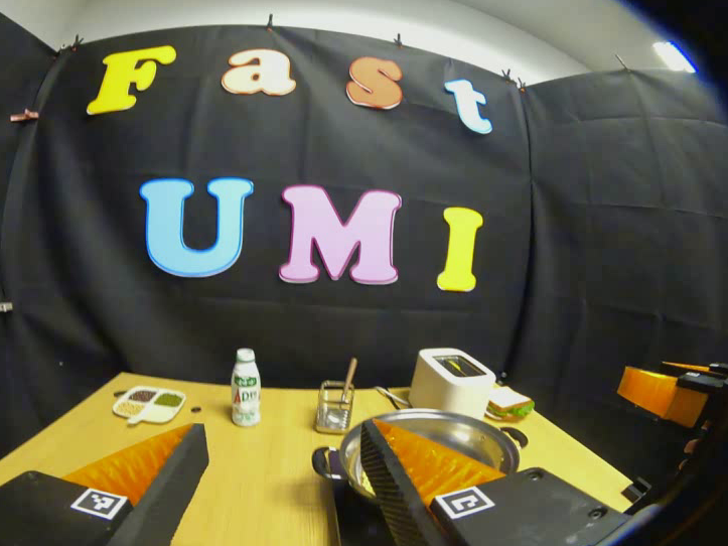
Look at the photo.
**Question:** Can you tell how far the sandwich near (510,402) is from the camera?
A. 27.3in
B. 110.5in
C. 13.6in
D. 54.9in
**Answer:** A

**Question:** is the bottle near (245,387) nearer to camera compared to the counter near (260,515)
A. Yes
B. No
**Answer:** B

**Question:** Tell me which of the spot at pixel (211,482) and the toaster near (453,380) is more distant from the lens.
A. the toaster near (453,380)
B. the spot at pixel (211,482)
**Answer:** A

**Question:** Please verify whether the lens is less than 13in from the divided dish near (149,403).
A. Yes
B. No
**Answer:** B

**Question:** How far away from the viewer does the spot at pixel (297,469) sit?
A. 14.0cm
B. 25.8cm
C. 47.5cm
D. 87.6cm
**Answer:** C

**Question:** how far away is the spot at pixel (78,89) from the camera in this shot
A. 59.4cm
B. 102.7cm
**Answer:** A

